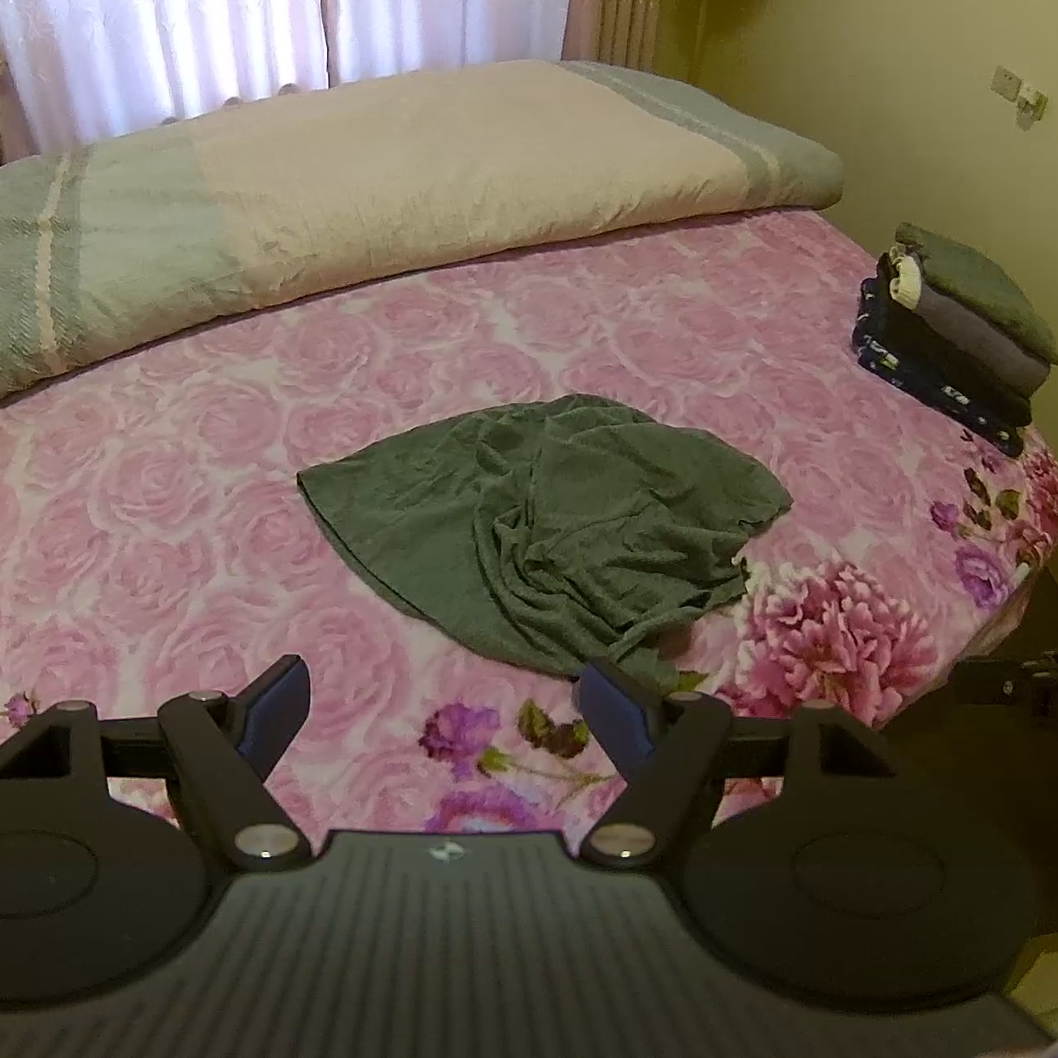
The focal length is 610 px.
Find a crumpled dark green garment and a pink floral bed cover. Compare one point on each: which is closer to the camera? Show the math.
Crumpled dark green garment: pixel (539, 522), depth ≈ 48.3 cm
Pink floral bed cover: pixel (173, 489), depth ≈ 55.8 cm
Depths: 48.3 < 55.8
Answer: crumpled dark green garment
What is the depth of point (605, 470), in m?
0.511
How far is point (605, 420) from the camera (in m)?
0.537
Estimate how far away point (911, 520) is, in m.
0.542
